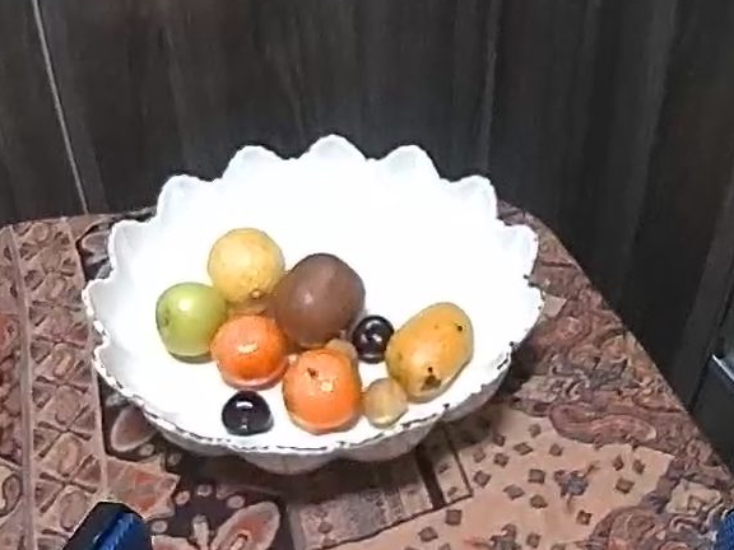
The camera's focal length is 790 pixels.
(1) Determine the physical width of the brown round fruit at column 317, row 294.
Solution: 5.8 cm
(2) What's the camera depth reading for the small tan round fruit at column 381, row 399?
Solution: 45.1 cm, roughly.
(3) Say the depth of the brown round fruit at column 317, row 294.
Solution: I'd estimate 48.4 cm.
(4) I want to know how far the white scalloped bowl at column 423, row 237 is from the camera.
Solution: I'd say 56.2 cm.
